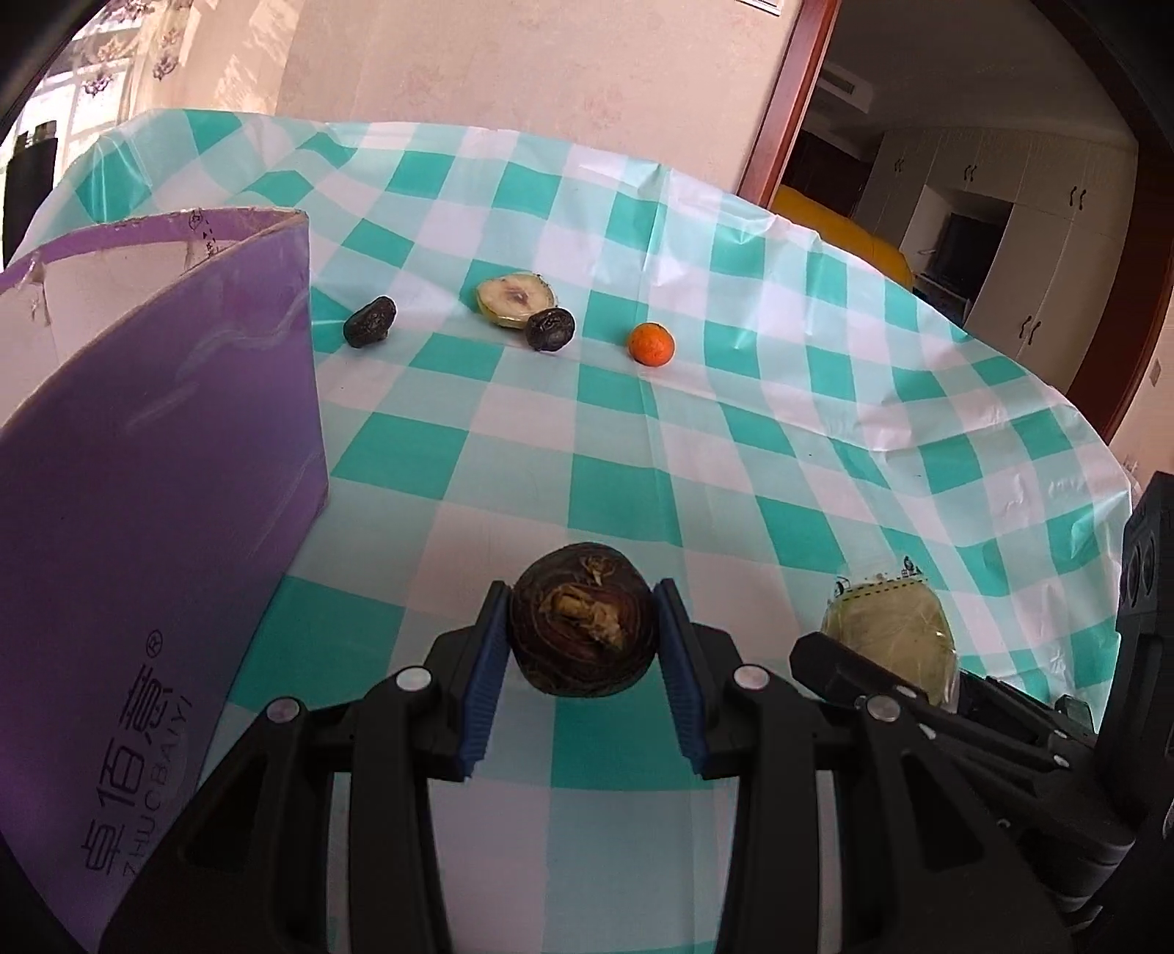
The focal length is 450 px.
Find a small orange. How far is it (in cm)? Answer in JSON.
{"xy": [650, 343], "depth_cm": 35.4}
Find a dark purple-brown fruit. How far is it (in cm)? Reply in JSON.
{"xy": [580, 607], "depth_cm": 10.5}
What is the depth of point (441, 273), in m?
0.35
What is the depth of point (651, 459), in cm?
26.5
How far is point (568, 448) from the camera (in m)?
0.25
